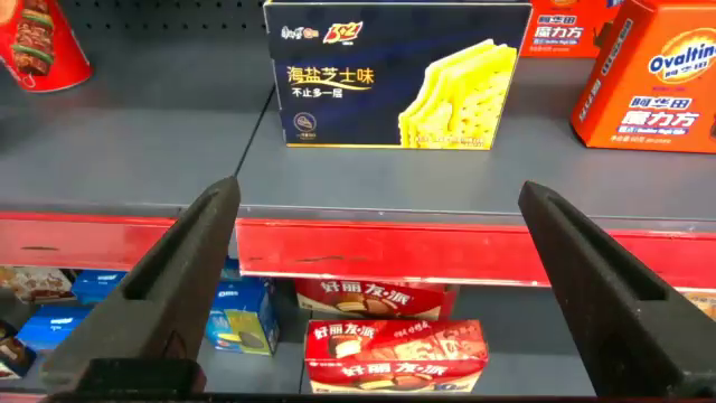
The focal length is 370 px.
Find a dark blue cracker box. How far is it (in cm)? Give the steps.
Position in the image: (398, 73)
Endpoints: (273, 75), (512, 75)
Apparent size = 512 - 273 = 239 px
Real size ≈ 16.7 cm
Depth = focal length * real size / apparent size = 370 * 16.7 / 239 = 25.9 cm
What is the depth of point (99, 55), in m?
0.44
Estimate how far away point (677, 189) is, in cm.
25.7
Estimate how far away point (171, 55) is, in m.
0.43
